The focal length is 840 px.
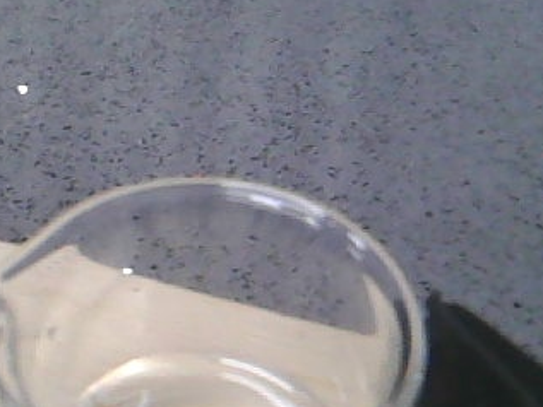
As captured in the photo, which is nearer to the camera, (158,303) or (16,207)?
(158,303)

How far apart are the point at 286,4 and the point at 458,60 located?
0.079m

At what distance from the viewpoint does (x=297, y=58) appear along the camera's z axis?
12.41 inches

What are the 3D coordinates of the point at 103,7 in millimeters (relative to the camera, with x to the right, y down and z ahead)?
(-71, -83, 345)

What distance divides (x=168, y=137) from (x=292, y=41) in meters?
0.085

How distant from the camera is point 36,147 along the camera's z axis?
10.12 inches

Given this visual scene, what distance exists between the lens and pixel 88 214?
0.107m

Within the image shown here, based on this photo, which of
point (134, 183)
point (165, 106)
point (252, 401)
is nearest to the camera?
point (252, 401)

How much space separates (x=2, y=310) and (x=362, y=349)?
0.094 metres

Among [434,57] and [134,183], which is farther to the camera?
[434,57]

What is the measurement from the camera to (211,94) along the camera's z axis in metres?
0.290

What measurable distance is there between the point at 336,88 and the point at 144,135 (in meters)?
0.075

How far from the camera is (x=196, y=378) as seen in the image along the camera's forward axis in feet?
0.533

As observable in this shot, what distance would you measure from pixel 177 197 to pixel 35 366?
3.5 centimetres

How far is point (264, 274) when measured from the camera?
21.5 centimetres

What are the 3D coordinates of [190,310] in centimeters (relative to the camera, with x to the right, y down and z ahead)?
(-1.7, 2.2, 17.7)

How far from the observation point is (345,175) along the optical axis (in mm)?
255

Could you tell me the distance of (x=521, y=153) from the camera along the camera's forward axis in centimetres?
27.1

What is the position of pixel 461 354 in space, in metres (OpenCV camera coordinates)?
(0.023, 0.018, 0.105)

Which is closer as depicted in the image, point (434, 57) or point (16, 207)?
point (16, 207)

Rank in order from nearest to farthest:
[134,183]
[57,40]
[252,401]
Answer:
[252,401]
[134,183]
[57,40]

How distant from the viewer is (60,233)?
106mm

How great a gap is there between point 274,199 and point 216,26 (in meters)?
0.236
